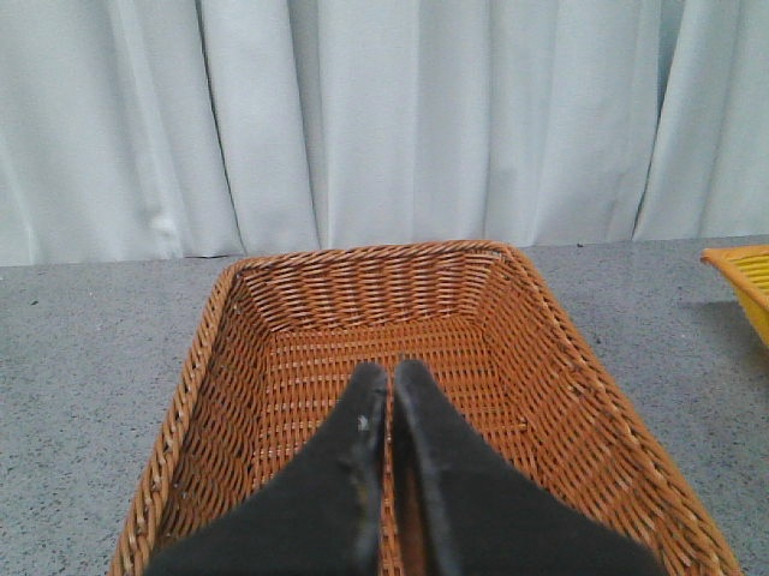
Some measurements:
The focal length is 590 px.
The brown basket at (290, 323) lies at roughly 19.1 inches from the camera.
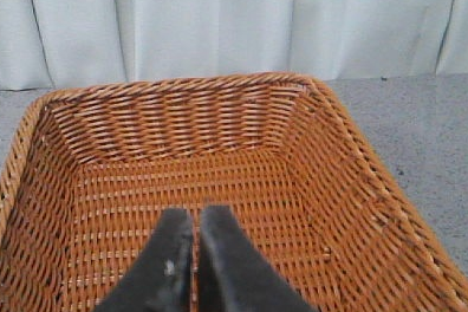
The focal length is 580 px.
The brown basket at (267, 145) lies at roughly 19.3 inches from the camera.
